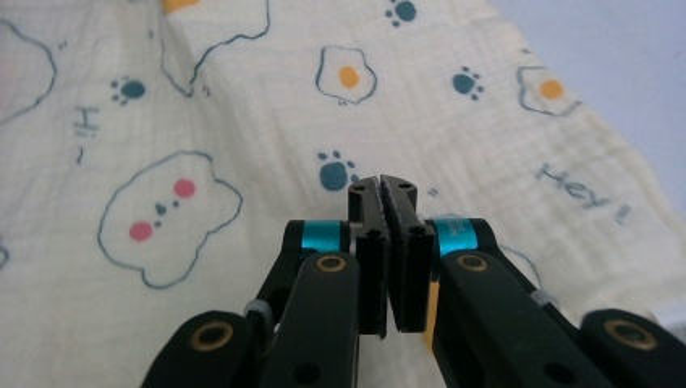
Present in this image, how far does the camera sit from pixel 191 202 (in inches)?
5.51

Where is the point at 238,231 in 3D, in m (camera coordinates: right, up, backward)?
(-0.039, -0.015, -0.134)

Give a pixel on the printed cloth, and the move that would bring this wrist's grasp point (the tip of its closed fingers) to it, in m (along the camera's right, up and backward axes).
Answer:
(243, 104), offset (-0.054, 0.048, -0.049)

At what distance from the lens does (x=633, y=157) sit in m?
0.145

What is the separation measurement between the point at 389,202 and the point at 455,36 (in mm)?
127

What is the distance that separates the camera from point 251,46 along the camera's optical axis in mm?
179

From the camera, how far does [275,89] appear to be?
165 mm

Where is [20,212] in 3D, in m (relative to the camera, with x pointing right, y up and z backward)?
(-0.129, -0.008, -0.140)

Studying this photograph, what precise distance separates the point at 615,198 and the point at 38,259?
0.222 meters

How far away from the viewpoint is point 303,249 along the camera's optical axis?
82mm

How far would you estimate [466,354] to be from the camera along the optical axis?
6.5 cm

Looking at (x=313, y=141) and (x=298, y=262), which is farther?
(x=313, y=141)

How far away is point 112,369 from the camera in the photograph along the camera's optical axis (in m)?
0.113

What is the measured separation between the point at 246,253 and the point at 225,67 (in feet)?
0.319

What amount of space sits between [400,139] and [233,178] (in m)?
0.072

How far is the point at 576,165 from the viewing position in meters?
0.143

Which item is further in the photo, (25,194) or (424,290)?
(25,194)

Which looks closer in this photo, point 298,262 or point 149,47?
point 298,262
